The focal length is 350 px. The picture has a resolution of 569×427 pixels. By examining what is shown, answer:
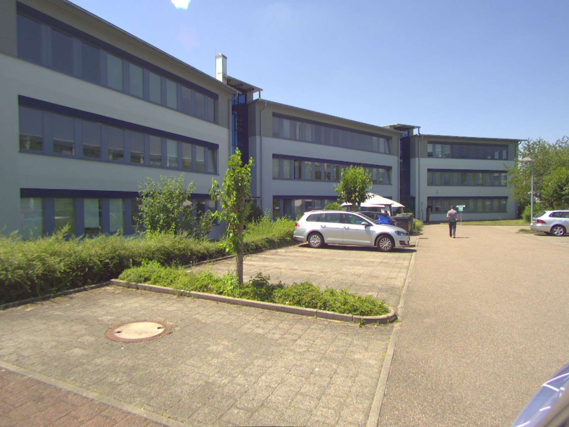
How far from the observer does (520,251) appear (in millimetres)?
12652

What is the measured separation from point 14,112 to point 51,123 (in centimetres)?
140

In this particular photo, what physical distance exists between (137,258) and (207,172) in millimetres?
15600

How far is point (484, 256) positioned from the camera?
11.3m

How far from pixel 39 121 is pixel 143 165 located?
500cm

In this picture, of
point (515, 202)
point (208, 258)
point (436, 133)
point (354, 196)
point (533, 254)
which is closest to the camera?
point (208, 258)

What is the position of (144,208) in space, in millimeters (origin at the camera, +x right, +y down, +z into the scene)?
(-4216, -140, 10505)

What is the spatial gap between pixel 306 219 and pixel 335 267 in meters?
5.29

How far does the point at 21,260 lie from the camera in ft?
17.5

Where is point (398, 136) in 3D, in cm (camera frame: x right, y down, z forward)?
(1273, -832, 3981)

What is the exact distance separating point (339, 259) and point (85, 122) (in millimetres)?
12098

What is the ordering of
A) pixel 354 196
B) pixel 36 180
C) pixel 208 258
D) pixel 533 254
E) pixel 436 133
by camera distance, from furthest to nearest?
pixel 436 133
pixel 354 196
pixel 36 180
pixel 533 254
pixel 208 258

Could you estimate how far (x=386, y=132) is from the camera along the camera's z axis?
39479 millimetres

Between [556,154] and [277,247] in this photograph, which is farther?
[556,154]

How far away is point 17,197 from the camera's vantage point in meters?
12.2

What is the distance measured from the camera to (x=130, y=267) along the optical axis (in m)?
6.83

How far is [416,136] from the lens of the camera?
41806mm

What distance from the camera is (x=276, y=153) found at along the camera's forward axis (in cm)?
2811

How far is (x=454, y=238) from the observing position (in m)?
17.9

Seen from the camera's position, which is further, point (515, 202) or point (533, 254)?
point (515, 202)

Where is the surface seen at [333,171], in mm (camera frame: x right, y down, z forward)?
(4517, -3773, 32940)

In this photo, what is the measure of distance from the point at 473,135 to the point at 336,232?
37958mm
